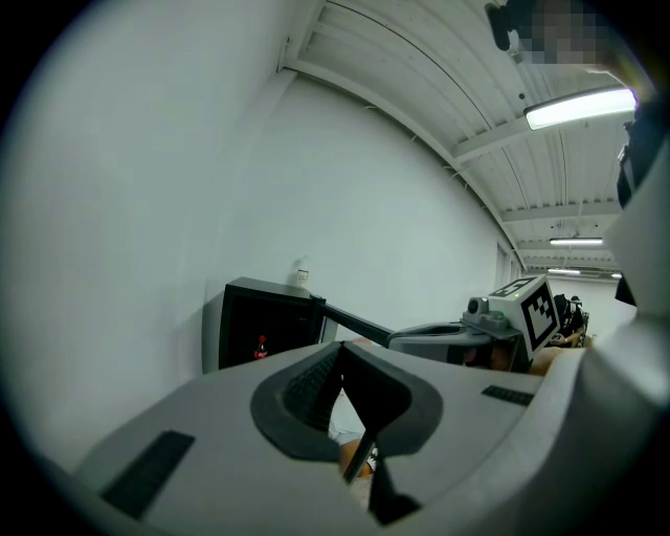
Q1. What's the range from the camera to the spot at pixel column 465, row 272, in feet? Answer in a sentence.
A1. It's about 5.7 ft away.

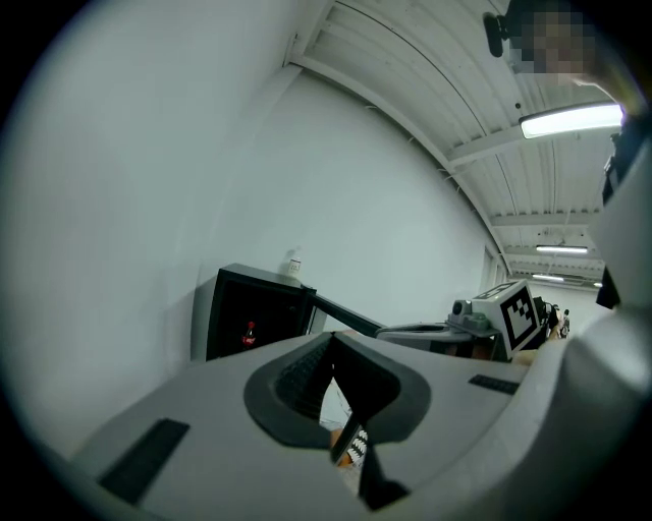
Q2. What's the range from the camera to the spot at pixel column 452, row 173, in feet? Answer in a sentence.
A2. It's about 5.1 ft away.

